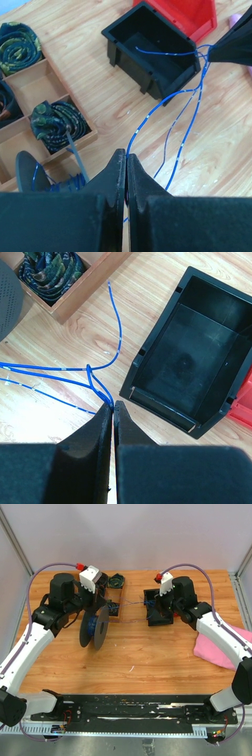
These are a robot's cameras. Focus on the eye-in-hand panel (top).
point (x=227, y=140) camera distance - 47 centimetres
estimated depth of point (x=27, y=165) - 26 centimetres
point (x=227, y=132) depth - 47 centimetres
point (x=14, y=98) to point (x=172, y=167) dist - 31 centimetres
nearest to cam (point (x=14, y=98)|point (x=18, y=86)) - Point (x=14, y=98)
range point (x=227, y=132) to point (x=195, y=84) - 12 centimetres
